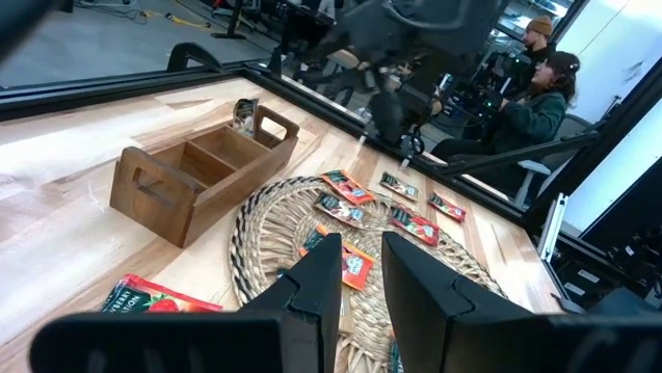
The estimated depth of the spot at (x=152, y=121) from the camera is 441 mm.
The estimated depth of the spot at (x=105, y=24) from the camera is 3061 mm.
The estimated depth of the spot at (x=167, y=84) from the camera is 531 mm.
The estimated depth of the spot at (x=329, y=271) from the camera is 77 mm.
